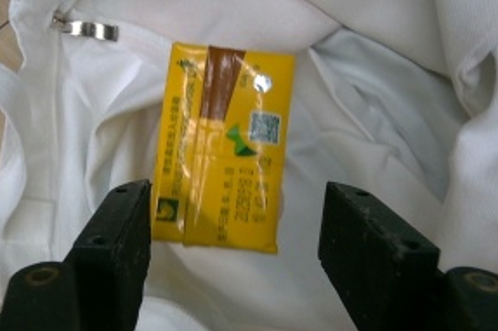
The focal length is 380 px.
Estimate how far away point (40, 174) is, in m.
0.21
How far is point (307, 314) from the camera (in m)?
0.21
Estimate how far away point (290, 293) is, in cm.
20.8
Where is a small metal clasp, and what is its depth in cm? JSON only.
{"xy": [84, 28], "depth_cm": 21.0}
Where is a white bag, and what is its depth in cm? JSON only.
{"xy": [394, 103], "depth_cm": 21.5}
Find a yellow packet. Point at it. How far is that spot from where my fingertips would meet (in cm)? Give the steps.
Where the fingertips would meet: at (228, 202), depth ≈ 11.2 cm
Yellow packet: at (226, 146), depth ≈ 11.4 cm
Forward = object depth - fingertip depth = 11.4 - 11.2 = 0.2 cm
Right of the fingertips ≈ -0.1 cm
Down from the fingertips ≈ -1.7 cm
Straight-line distance = √(forward² + right² + down²) = √(0.2² + (-0.1)² + (-1.7)²) = 1.7 cm
